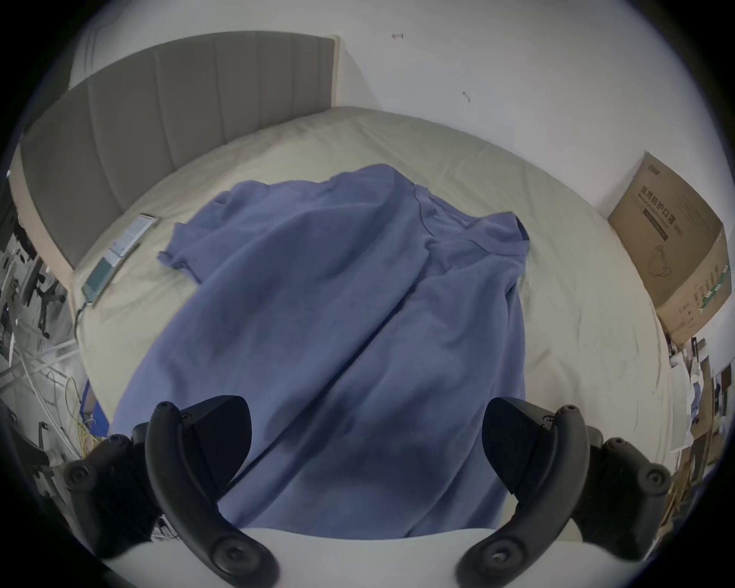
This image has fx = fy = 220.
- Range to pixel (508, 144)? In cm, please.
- Around 67.2 cm.
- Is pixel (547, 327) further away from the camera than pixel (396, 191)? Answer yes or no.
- No.
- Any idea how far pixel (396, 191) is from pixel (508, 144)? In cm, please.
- Around 89.9 cm.
